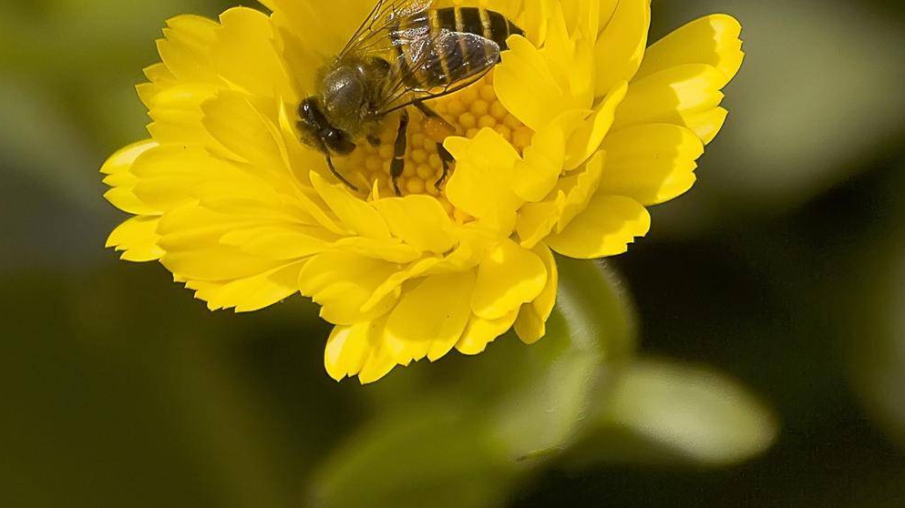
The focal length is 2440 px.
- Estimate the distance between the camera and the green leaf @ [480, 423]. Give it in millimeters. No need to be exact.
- Somewhere near 151 mm.
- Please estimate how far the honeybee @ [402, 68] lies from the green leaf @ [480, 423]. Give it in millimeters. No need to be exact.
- approx 28 mm
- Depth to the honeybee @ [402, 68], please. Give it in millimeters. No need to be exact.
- About 135 mm from the camera.
